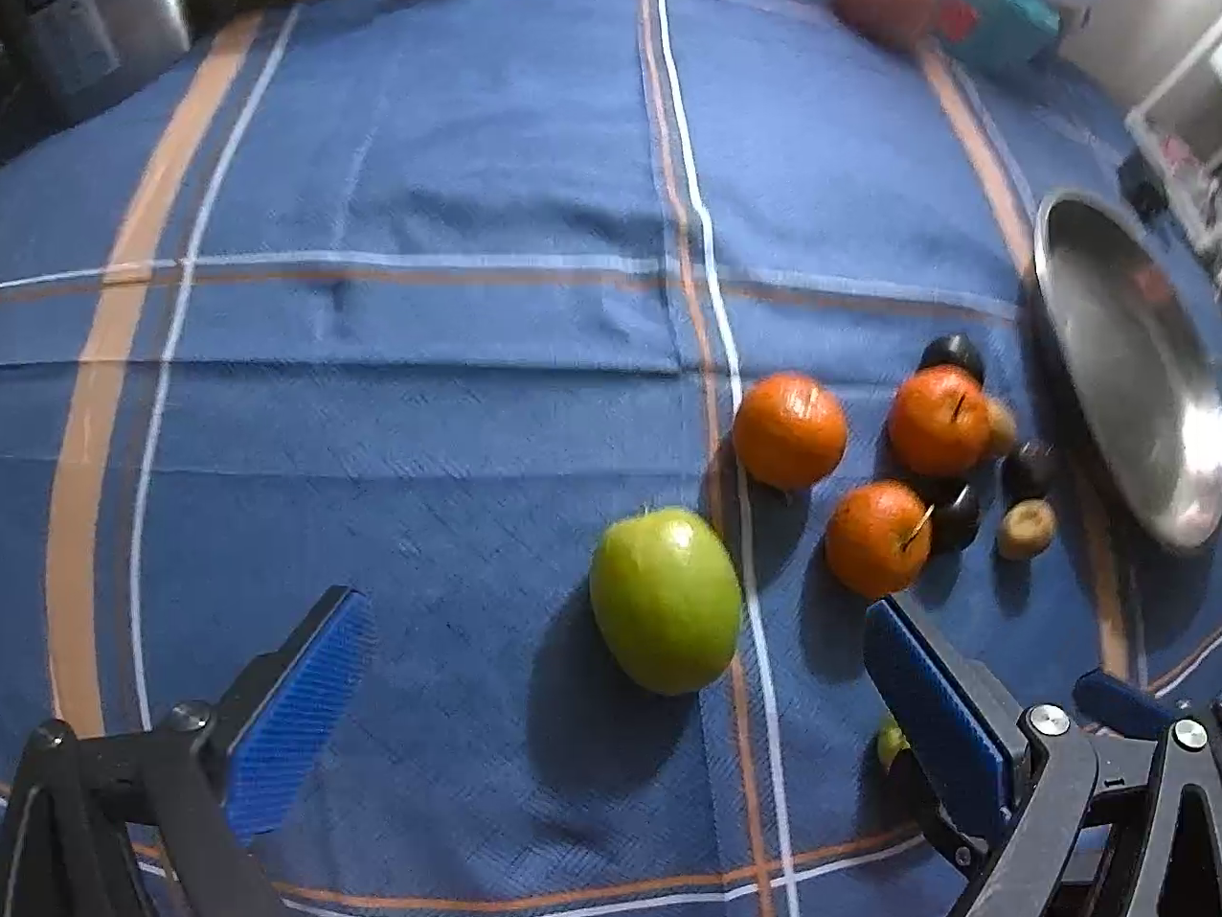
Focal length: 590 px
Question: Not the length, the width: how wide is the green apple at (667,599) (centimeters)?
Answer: Approx. 3.9 centimeters

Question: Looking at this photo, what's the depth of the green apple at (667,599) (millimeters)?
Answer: Approx. 138 millimeters

